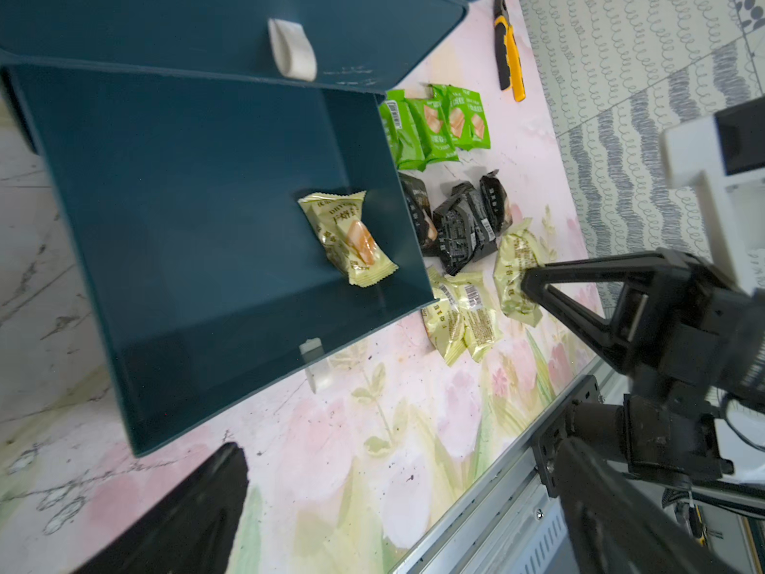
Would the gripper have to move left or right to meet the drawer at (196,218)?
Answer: Left
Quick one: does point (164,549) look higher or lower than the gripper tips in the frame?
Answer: Lower
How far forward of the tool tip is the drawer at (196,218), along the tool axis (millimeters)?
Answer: 137 millimeters
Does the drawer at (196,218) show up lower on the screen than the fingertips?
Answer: No
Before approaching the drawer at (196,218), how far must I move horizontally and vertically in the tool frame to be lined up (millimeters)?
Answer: 129 millimeters to the left / 25 millimeters up
